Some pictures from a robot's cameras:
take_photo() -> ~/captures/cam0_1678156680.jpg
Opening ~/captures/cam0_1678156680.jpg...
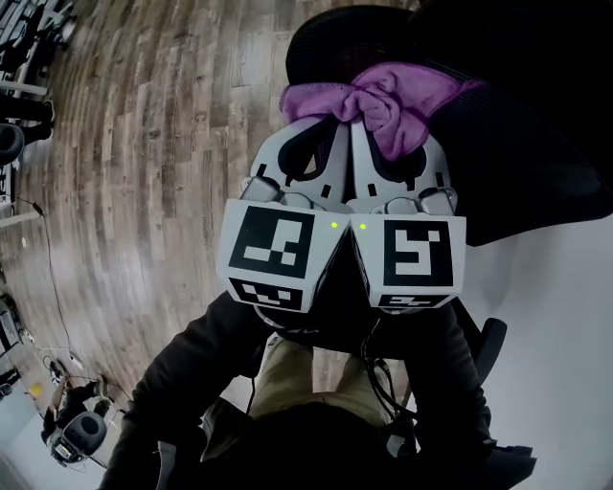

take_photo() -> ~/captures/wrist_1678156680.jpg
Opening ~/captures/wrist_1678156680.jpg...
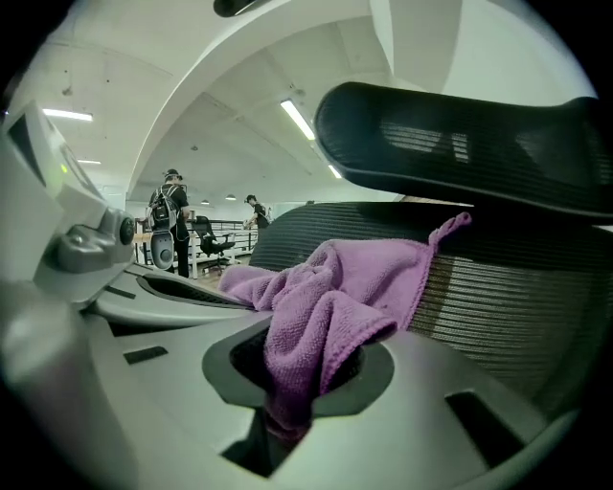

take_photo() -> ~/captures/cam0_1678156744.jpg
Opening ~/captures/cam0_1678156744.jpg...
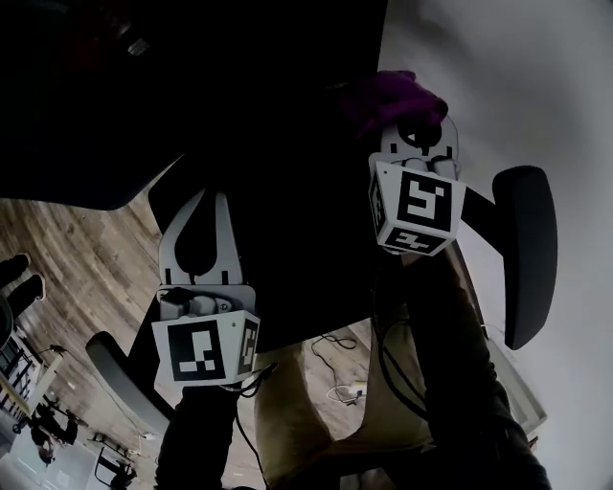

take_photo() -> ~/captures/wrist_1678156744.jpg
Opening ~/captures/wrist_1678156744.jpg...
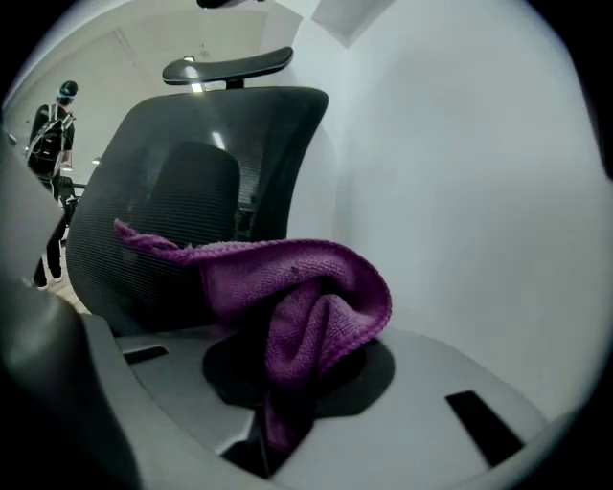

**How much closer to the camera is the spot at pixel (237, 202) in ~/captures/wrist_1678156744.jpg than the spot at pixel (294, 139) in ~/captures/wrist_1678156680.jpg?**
315.3 centimeters

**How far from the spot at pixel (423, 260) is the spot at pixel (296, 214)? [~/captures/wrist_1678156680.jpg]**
12.8 centimeters

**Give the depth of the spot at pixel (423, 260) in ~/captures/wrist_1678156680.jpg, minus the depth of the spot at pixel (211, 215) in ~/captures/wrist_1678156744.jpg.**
-4.6 centimeters

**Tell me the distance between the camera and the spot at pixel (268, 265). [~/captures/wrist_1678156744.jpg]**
8.0 centimeters

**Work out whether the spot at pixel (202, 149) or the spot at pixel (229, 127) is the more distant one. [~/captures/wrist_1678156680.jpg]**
the spot at pixel (202, 149)

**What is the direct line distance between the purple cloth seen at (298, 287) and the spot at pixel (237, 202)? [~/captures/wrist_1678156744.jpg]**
11.9 centimeters

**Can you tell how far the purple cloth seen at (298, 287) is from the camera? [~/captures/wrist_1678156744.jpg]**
8.2 centimeters

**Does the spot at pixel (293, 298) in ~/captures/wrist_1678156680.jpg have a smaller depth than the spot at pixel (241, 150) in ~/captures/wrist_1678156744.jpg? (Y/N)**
Y

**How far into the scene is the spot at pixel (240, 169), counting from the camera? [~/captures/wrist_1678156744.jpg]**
15.3 centimeters

